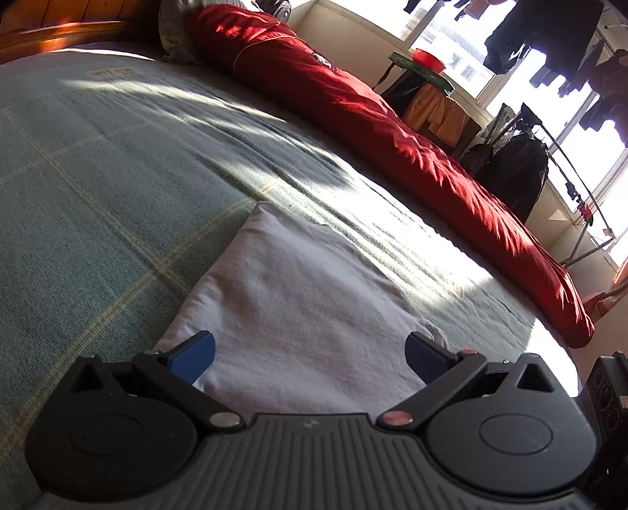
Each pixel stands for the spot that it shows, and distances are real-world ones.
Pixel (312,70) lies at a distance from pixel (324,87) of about 6.5 cm.
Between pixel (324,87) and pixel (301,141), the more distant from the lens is pixel (324,87).
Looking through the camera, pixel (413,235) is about 47.3 cm away.
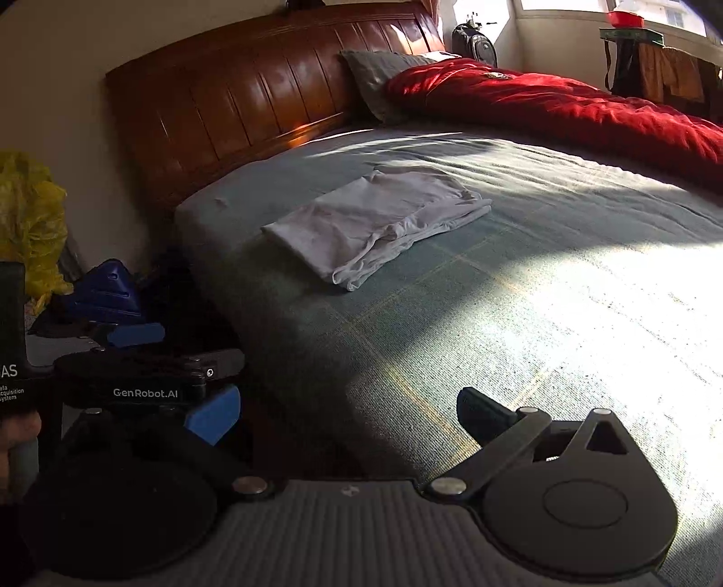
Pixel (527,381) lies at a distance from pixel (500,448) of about 18.2 cm.
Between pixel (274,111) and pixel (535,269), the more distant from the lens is pixel (274,111).
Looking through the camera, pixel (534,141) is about 63.9 cm away.
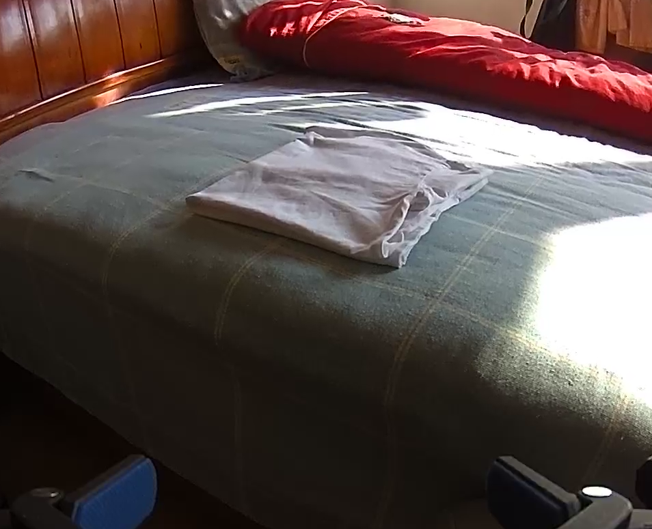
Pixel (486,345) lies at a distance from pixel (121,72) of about 111.3 cm.
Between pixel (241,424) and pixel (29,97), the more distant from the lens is pixel (29,97).
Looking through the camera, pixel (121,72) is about 111.0 cm away.
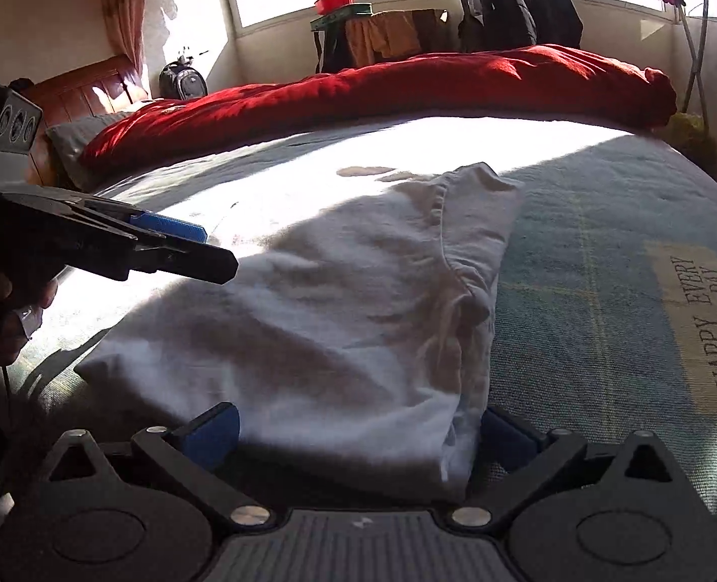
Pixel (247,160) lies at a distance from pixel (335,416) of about 56.2 cm.
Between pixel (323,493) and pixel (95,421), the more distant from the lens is pixel (95,421).
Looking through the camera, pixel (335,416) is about 13.8 cm away.
